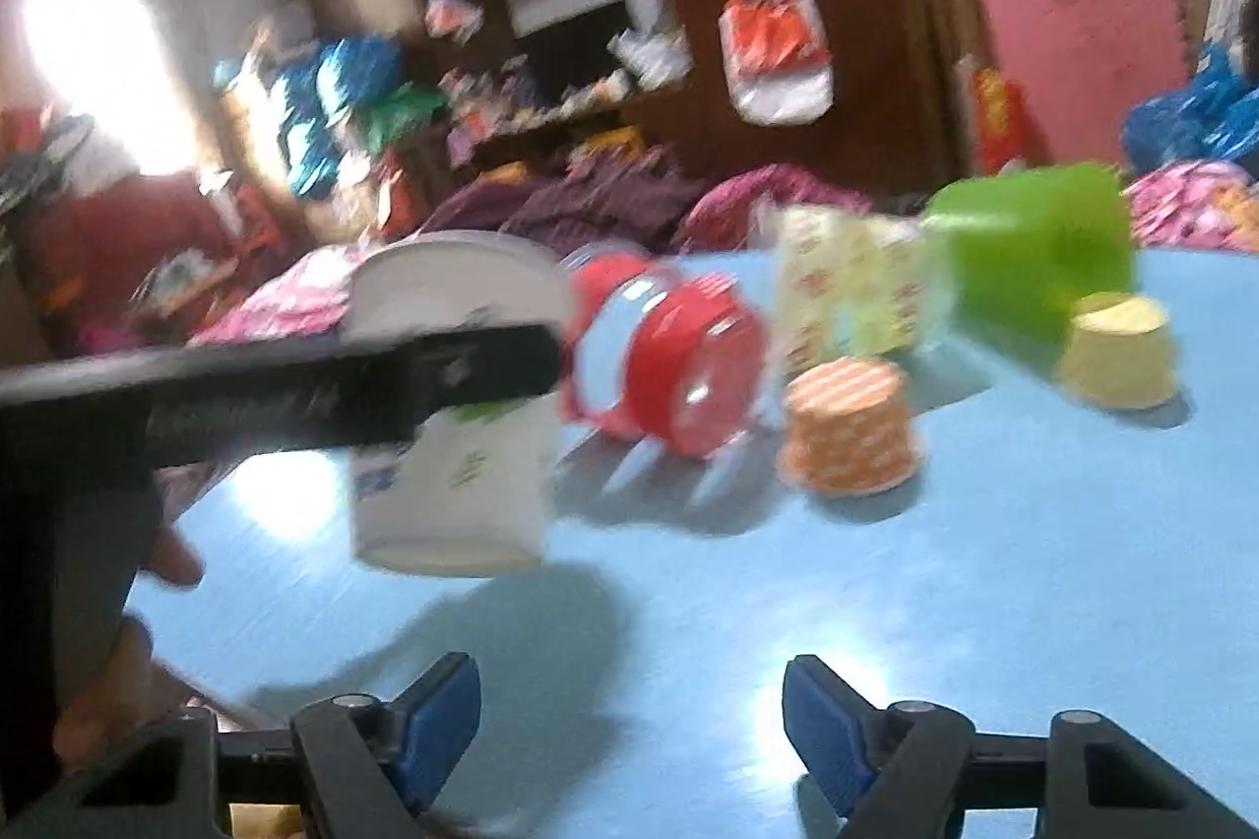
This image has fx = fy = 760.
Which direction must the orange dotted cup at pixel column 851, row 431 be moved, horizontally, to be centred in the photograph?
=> left
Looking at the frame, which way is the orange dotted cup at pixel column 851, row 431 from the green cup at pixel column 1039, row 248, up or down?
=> down
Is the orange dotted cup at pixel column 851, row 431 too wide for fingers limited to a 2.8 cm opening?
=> Yes
